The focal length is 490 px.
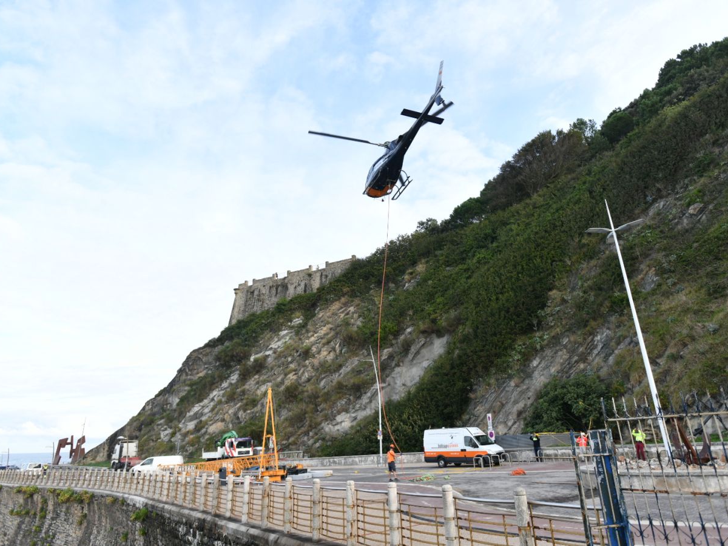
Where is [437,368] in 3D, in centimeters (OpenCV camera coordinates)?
(488, 637, 3288)

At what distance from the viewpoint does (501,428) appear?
88.7ft

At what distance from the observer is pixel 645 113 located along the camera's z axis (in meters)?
47.6

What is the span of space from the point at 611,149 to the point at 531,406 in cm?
3085

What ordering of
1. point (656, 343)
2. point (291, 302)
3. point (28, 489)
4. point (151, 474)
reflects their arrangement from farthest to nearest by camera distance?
point (291, 302)
point (28, 489)
point (656, 343)
point (151, 474)

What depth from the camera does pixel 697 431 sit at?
603 centimetres

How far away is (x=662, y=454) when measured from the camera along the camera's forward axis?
1514 cm

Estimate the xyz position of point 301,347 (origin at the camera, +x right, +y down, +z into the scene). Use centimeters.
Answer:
(-611, 737, 4849)

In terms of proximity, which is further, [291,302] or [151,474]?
[291,302]

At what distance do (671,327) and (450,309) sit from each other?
17.2m

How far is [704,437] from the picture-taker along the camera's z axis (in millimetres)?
5211

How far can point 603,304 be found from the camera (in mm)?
26828

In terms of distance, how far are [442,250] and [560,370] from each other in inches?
950

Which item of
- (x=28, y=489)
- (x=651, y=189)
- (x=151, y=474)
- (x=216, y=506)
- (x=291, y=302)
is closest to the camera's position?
(x=216, y=506)

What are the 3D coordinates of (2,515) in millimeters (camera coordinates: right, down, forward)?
(-21353, 14338, 29068)

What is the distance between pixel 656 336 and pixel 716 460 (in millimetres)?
18406

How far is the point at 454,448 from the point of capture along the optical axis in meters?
23.7

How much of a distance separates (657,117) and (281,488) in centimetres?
4035

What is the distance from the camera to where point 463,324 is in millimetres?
35008

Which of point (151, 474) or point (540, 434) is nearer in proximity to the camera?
point (151, 474)

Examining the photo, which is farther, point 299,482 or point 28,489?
point 28,489

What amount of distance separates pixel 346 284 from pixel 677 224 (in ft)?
111

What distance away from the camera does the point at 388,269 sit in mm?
53347
